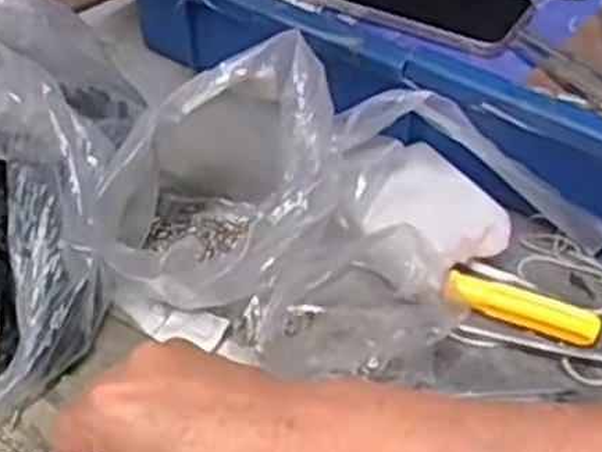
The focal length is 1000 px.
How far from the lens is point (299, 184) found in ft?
1.439

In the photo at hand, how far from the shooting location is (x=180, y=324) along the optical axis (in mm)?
457

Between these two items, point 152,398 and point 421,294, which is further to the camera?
point 421,294

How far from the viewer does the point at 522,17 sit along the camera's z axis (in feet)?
2.149

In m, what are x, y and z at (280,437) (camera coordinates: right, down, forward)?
(-0.007, 0.069, 0.325)

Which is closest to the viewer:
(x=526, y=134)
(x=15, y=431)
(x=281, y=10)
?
(x=15, y=431)

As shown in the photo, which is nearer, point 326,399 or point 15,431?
point 326,399

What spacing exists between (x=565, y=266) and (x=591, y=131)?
7.3 cm

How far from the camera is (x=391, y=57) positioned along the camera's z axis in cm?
48.6

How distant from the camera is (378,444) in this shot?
0.320 metres

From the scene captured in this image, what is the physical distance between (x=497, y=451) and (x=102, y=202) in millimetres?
196

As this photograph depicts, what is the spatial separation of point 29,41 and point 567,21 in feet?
1.161

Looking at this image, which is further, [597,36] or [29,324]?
[597,36]

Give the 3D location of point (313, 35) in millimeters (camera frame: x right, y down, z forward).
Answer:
(6, -96, 504)

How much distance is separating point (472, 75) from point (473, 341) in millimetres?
122

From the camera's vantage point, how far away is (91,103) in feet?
1.607

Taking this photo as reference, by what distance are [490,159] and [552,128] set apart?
0.124ft

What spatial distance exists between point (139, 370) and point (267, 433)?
5.0 centimetres

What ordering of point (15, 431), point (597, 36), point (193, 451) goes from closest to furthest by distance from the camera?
point (193, 451), point (15, 431), point (597, 36)

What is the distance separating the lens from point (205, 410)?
33.0cm

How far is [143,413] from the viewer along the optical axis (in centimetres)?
32.7

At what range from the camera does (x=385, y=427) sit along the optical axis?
0.323 meters

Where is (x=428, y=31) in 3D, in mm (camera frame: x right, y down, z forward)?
(78, -119, 616)
